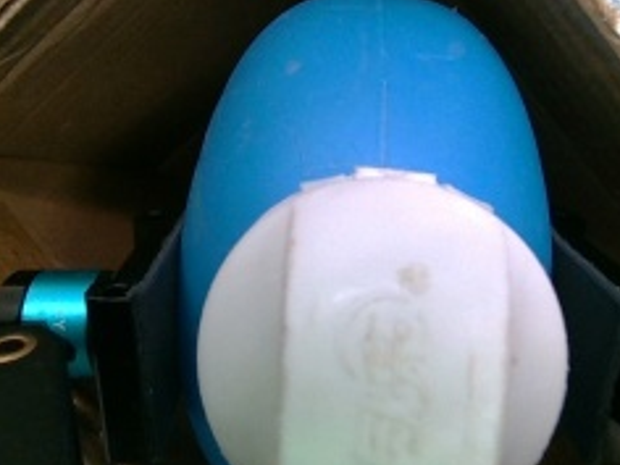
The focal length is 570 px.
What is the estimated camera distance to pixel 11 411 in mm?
59

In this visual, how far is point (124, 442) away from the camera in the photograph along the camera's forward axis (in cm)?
8.0

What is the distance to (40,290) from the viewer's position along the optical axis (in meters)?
0.079

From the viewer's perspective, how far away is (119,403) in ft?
0.258

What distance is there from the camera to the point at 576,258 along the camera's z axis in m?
0.088

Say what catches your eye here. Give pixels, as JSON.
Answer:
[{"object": "blue bottle", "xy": [363, 111]}]

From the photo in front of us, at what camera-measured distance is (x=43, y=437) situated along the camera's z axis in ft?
0.186

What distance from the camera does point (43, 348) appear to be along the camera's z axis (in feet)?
0.227
